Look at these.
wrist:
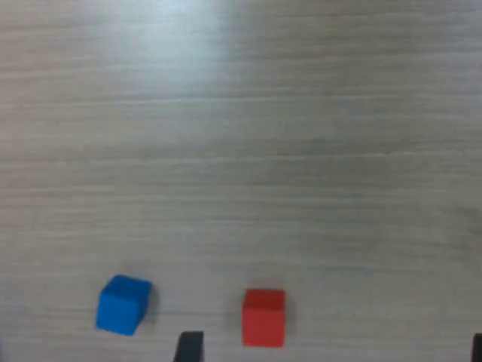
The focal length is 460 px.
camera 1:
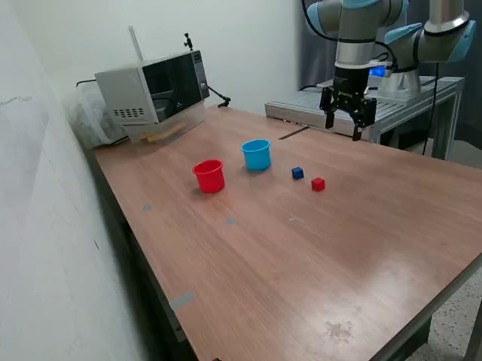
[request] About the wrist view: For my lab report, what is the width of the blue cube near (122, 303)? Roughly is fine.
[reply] About 0.03 meters, judging by the image.
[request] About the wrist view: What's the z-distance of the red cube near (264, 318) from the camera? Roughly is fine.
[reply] Close to 0.28 meters.
